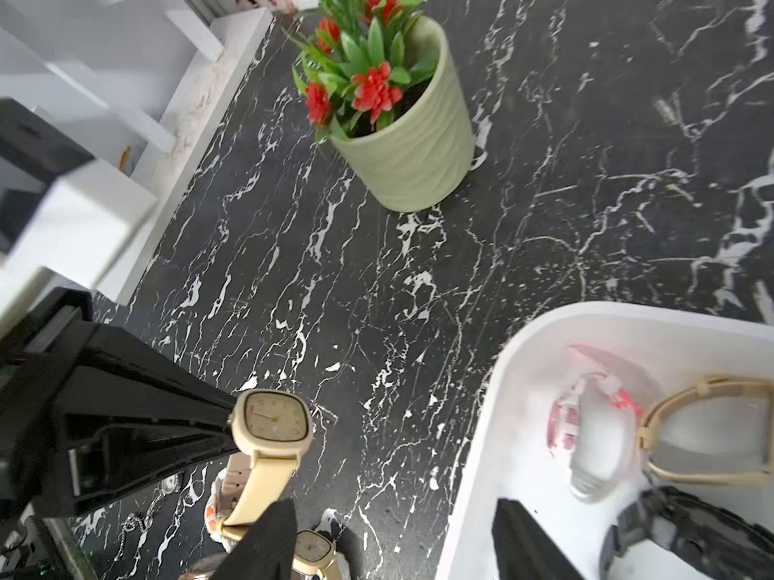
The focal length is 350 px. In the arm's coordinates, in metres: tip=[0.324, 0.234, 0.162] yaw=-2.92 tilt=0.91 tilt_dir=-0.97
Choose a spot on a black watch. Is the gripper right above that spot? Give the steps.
Black watch: pixel (736, 552)
Going straight down, the gripper lands at: (510, 486)
Error right in the picture ≈ 0.093 m
Error up in the picture ≈ -0.018 m
Picture right, in the arm's axes = (cos(yaw), sin(yaw)) = (cos(-2.92), sin(-2.92)) = (-0.976, -0.220)
Picture up, in the arm's axes = (-sin(yaw), cos(yaw)) = (0.220, -0.976)
Move = error right * picture right + error up * picture up = 0.093 * (-0.976, -0.220) + (-0.018) * (0.220, -0.976) = (-0.095, -0.003) m
New position = tip + move = (0.324, 0.234) + (-0.095, -0.003) = (0.229, 0.231) m
Distance to move = sqrt((-0.095)^2 + (-0.003)^2) = 0.095 m
Lined up (within 0.02 m)? 0.095 >= 0.02, so no
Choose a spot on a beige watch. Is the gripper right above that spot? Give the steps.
Beige watch: pixel (272, 423)
Going straight down, the gripper lands at: (510, 486)
Error right in the picture ≈ -0.079 m
Error up in the picture ≈ 0.028 m
Picture right, in the arm's axes = (cos(yaw), sin(yaw)) = (cos(-2.92), sin(-2.92)) = (-0.976, -0.220)
Picture up, in the arm's axes = (-sin(yaw), cos(yaw)) = (0.220, -0.976)
Move = error right * picture right + error up * picture up = -0.079 * (-0.976, -0.220) + 0.028 * (0.220, -0.976) = (0.083, -0.010) m
New position = tip + move = (0.324, 0.234) + (0.083, -0.010) = (0.407, 0.224) m
Distance to move = sqrt(0.083^2 + (-0.010)^2) = 0.084 m
Lined up (within 0.02 m)? 0.084 >= 0.02, so no
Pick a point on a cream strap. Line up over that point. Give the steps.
Cream strap: pixel (272, 472)
Going straight down, the gripper lands at: (510, 486)
Error right in the picture ≈ -0.078 m
Error up in the picture ≈ 0.009 m
Picture right, in the arm's axes = (cos(yaw), sin(yaw)) = (cos(-2.92), sin(-2.92)) = (-0.976, -0.220)
Picture up, in the arm's axes = (-sin(yaw), cos(yaw)) = (0.220, -0.976)
Move = error right * picture right + error up * picture up = -0.078 * (-0.976, -0.220) + 0.009 * (0.220, -0.976) = (0.078, 0.008) m
New position = tip + move = (0.324, 0.234) + (0.078, 0.008) = (0.402, 0.242) m
Distance to move = sqrt(0.078^2 + 0.008^2) = 0.078 m
Lined up before moving (within 0.02 m)? 0.078 >= 0.02, so no
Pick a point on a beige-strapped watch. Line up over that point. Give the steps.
Beige-strapped watch: pixel (711, 386)
Going straight down, the gripper lands at: (510, 486)
Error right in the picture ≈ 0.108 m
Error up in the picture ≈ 0.047 m
Picture right, in the arm's axes = (cos(yaw), sin(yaw)) = (cos(-2.92), sin(-2.92)) = (-0.976, -0.220)
Picture up, in the arm's axes = (-sin(yaw), cos(yaw)) = (0.220, -0.976)
Move = error right * picture right + error up * picture up = 0.108 * (-0.976, -0.220) + 0.047 * (0.220, -0.976) = (-0.095, -0.070) m
New position = tip + move = (0.324, 0.234) + (-0.095, -0.070) = (0.229, 0.164) m
Distance to move = sqrt((-0.095)^2 + (-0.070)^2) = 0.118 m
Lined up before moving (within 0.02 m)? 0.118 >= 0.02, so no
